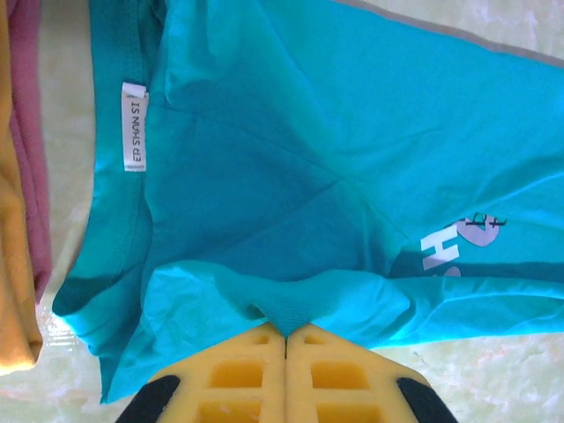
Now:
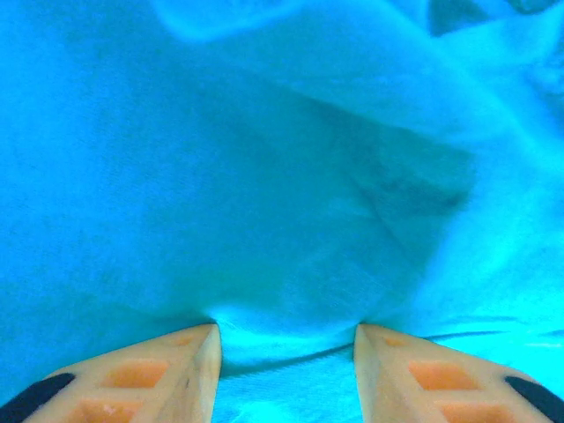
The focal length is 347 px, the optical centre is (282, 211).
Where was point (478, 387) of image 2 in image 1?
on the gripper
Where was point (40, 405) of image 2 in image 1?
on the gripper
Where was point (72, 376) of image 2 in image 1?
on the gripper
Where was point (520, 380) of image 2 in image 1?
on the gripper
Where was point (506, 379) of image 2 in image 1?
on the gripper
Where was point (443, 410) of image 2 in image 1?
on the gripper
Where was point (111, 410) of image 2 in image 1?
on the gripper
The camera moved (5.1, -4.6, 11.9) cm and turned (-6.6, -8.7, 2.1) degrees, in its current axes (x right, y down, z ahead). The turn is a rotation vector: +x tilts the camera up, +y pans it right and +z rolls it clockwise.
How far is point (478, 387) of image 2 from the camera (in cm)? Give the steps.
Same point in image 1: it moves with the camera, so can't triangulate
Depth by eye ≈ 6.2 cm
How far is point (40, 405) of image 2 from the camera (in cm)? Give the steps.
Same point in image 1: it moves with the camera, so can't triangulate
Depth by eye ≈ 5.5 cm
